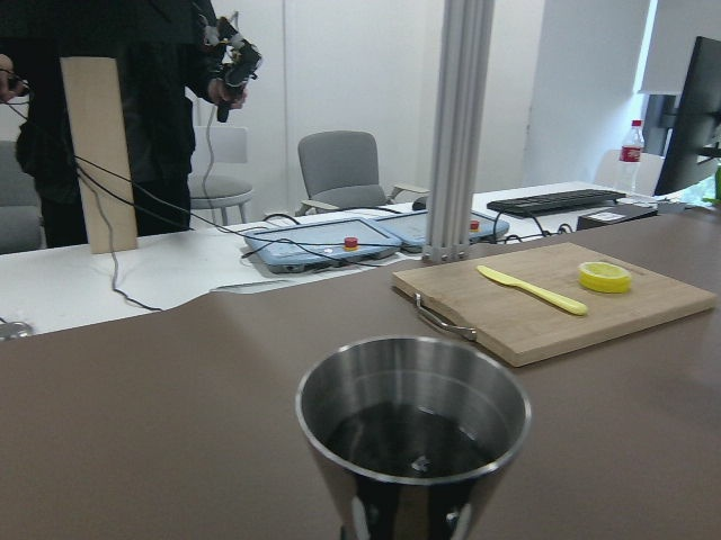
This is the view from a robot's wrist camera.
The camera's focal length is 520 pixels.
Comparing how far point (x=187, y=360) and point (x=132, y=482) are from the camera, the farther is point (x=187, y=360).
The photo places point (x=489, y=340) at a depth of 53.1 cm.
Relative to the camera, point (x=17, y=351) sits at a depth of 52.1 cm.
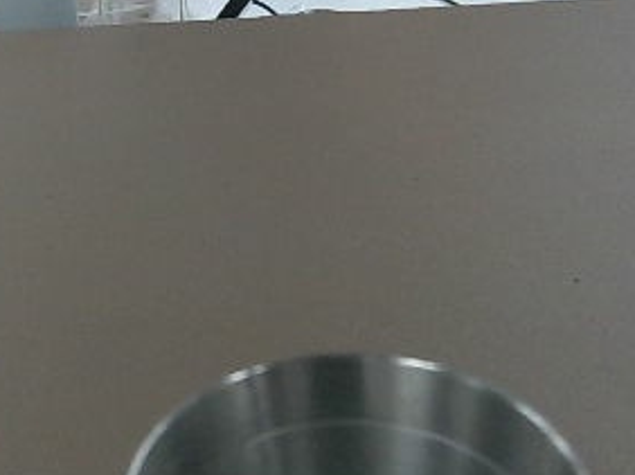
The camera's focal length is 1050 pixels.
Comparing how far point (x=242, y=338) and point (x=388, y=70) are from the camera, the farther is point (x=388, y=70).
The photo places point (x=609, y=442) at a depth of 29.3 cm.
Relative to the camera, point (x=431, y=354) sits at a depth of 32.8 cm.
